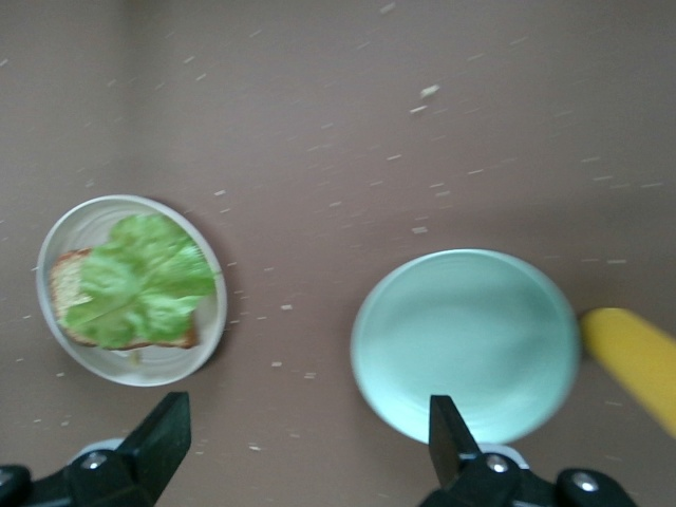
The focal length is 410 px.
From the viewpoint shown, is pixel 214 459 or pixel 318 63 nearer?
pixel 318 63

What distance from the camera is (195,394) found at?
0.452 metres

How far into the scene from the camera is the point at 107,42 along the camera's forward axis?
1.265ft

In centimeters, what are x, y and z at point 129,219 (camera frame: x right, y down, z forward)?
(-21.1, -3.6, 40.5)

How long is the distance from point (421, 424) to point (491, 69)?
1.107 ft

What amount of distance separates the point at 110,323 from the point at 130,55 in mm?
265

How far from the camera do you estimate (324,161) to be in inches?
15.07

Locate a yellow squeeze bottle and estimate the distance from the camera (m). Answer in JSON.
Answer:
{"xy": [634, 365], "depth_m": 0.293}

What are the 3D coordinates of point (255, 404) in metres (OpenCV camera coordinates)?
(-0.093, 0.162, 0.445)

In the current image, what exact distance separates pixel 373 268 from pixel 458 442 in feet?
0.934

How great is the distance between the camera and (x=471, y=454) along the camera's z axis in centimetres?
11.2

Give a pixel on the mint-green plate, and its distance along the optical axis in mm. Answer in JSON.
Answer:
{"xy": [464, 342], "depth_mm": 396}

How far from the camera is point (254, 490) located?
468mm

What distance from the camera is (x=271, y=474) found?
18.15 inches

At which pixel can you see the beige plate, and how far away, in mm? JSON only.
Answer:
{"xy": [206, 336], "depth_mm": 420}

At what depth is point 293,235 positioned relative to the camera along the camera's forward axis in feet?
1.315

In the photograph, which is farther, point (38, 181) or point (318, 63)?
point (38, 181)

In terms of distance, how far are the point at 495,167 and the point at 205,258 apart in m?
0.285

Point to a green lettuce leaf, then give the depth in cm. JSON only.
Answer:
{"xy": [136, 279], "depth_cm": 40.5}

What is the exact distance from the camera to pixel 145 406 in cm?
46.3

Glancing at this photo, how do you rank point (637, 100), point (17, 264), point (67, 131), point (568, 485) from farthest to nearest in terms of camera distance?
point (17, 264), point (67, 131), point (637, 100), point (568, 485)
